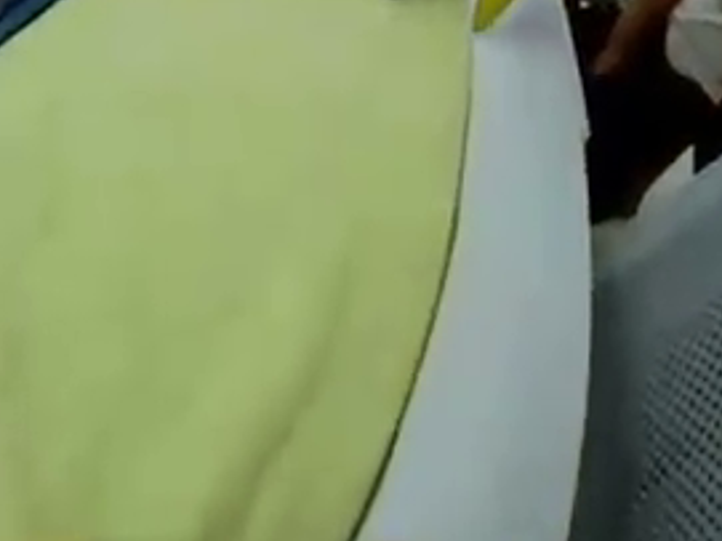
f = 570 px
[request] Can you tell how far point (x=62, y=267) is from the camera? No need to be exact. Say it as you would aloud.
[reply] Sixteen centimetres
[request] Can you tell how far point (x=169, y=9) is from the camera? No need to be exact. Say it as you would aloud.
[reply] Twenty-seven centimetres
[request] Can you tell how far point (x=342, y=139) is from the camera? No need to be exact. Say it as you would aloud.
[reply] Twenty-two centimetres
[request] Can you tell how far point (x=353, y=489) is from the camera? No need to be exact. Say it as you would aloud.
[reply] Thirteen centimetres
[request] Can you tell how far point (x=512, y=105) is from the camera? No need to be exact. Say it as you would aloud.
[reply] Twenty-five centimetres
